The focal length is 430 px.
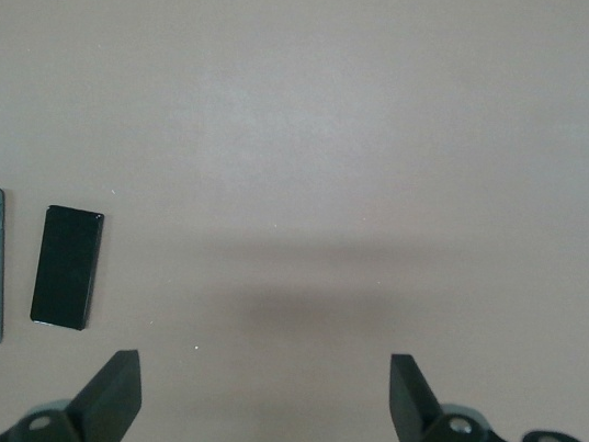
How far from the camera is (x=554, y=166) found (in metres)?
0.55

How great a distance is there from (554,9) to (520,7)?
4.4 cm

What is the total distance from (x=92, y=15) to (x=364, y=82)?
356 millimetres

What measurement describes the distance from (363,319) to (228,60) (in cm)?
38.0

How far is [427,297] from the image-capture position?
566mm

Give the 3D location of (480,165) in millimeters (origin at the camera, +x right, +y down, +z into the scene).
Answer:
(242, -73, 546)

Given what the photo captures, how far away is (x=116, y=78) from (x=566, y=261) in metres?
0.64

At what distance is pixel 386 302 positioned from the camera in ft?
1.86

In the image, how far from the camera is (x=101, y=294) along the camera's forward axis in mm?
569

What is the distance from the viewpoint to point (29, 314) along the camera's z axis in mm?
573

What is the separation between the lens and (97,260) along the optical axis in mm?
563

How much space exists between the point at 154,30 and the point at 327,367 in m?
0.50

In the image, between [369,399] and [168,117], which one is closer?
[168,117]

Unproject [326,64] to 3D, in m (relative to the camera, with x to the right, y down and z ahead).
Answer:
(0.040, -0.200, 0.533)

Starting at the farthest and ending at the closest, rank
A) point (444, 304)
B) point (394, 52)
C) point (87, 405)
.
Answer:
point (444, 304) → point (394, 52) → point (87, 405)

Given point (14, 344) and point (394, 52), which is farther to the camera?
point (14, 344)

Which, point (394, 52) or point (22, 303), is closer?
point (394, 52)

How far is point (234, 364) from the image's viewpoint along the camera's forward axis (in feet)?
1.90

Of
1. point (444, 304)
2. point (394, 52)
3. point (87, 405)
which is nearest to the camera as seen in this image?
point (87, 405)

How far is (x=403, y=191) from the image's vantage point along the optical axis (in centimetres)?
55.1

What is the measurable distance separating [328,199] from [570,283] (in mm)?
345

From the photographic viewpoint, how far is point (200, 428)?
1.930ft

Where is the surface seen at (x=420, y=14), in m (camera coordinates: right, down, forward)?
(0.160, -0.261, 0.525)
